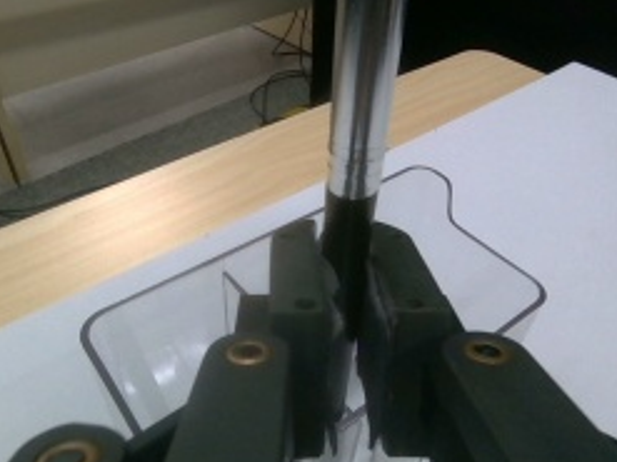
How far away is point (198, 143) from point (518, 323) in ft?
5.134

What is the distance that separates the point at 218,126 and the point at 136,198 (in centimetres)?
141.3

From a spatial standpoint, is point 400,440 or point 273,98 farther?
point 273,98

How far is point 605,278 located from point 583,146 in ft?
0.459

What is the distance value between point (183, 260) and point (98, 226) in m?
0.086

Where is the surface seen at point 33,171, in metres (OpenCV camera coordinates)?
(-0.758, -0.165, 1.458)

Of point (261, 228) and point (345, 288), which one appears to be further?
point (261, 228)

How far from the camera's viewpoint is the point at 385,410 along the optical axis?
7.8 cm

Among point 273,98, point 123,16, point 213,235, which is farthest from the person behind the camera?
point 273,98

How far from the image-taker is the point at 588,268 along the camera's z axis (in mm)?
308

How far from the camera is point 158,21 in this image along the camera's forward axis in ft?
4.723

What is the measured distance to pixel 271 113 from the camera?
180.3 cm

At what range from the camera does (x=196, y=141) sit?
5.443 feet

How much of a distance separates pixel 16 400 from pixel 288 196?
21.2cm

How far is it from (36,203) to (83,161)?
20.8 centimetres

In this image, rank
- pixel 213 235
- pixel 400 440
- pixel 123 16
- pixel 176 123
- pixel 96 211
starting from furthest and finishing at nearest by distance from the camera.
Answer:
1. pixel 176 123
2. pixel 123 16
3. pixel 96 211
4. pixel 213 235
5. pixel 400 440

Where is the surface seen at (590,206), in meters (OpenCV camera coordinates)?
(0.179, -0.016, 0.351)

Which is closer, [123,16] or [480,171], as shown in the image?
[480,171]

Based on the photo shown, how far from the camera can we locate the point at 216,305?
0.159 metres

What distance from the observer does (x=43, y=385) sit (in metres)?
0.229

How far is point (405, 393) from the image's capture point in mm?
77

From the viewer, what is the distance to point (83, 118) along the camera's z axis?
5.245 ft

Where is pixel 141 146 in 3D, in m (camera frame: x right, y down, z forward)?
(-0.506, -0.256, 1.616)
